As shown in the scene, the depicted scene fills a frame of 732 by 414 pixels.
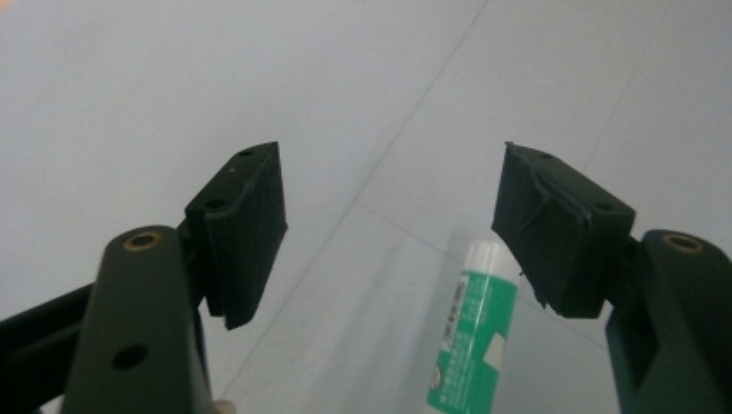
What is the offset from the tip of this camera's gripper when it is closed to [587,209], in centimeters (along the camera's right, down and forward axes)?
(4.0, 0.5, -3.2)

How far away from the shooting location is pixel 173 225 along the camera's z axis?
20.3cm

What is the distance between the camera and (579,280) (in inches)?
3.19

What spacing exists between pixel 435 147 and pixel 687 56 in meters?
0.14

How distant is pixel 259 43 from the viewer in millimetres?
232

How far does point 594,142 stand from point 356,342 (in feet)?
0.51

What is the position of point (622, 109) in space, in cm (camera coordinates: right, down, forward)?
(13.4, -5.1, 19.4)

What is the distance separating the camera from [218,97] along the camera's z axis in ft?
0.73

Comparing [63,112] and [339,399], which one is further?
[63,112]

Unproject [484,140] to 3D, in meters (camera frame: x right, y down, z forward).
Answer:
(0.062, -0.035, 0.197)

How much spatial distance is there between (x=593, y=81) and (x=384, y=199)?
130 millimetres

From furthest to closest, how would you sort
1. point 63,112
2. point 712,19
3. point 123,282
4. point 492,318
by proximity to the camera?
point 63,112
point 712,19
point 492,318
point 123,282

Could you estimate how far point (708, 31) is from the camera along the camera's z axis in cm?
20.2

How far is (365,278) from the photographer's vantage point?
0.18 metres

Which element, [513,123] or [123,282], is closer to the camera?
[123,282]

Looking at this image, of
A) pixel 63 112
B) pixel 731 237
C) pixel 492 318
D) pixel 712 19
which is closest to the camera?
pixel 492 318

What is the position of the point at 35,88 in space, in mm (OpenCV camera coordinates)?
(-215, -77, 241)

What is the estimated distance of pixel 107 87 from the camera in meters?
0.23

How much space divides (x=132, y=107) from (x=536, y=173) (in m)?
0.24

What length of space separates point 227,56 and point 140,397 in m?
0.23

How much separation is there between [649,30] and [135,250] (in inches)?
10.45

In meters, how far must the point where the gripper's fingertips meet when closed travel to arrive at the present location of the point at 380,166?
0.09

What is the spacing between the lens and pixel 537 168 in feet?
0.31

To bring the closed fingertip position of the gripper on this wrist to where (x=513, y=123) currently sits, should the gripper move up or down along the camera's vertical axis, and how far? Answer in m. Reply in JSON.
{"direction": "up", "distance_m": 0.040}

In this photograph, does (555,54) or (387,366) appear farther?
(555,54)

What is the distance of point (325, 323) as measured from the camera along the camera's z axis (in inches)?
7.01

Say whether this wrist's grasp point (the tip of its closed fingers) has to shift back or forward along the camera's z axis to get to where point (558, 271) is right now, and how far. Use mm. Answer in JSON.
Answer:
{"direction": "back", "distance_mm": 23}
